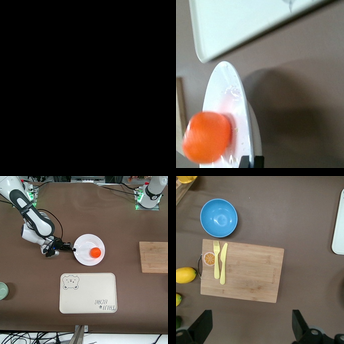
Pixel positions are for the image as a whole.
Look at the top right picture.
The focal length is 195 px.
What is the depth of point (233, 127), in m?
0.245
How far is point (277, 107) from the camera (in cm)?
25.5
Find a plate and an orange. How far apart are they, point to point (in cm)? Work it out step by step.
Plate: pixel (218, 84), depth ≈ 25.8 cm
Orange: pixel (206, 136), depth ≈ 23.1 cm
Difference in the image plane ≈ 6.4 cm
Depth difference = 25.8 - 23.1 = 2.7 cm
Distance = sqrt(difference in the image plane^2 + depth difference^2) = sqrt(6.4^2 + 2.7^2) = 6.9 cm
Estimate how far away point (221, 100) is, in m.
0.261
